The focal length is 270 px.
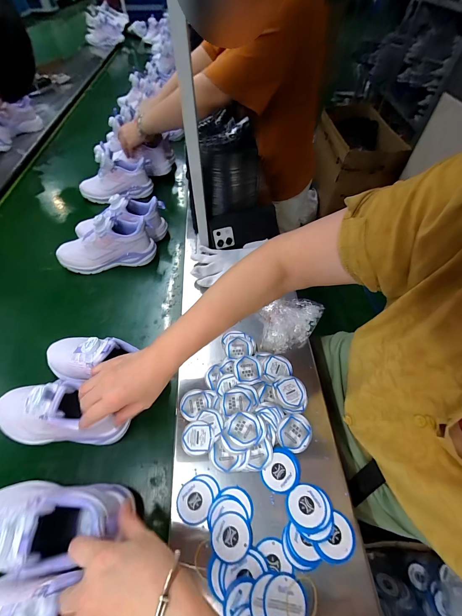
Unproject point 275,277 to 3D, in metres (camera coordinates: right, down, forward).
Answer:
(0.059, -0.040, 0.349)

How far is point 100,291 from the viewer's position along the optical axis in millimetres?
594

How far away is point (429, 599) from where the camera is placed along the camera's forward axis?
0.57 metres

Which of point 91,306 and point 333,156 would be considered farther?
point 333,156

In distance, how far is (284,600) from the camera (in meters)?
0.29

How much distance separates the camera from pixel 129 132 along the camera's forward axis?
0.71 m

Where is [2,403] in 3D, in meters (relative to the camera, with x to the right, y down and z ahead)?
(-0.354, 0.148, 0.413)

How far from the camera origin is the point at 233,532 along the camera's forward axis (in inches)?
12.82

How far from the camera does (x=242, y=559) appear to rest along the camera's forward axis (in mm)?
311

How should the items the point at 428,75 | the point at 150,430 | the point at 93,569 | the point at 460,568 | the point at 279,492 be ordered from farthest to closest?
the point at 428,75
the point at 150,430
the point at 279,492
the point at 93,569
the point at 460,568

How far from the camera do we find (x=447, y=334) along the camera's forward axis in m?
0.23

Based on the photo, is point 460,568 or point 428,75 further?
point 428,75

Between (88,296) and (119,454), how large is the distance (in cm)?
34.3

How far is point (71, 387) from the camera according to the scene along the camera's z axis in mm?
385

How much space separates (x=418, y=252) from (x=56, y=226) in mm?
918

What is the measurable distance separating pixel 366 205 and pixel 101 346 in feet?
1.28

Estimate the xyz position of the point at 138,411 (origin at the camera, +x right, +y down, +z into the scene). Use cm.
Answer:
(-12.2, 13.6, 35.1)

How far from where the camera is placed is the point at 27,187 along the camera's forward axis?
33.69 inches

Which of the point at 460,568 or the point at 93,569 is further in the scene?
the point at 93,569

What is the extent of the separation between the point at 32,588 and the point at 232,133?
725 mm

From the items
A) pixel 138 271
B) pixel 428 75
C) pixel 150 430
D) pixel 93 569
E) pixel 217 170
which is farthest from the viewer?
pixel 428 75

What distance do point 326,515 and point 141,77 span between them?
1611 millimetres

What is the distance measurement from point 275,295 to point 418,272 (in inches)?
6.84
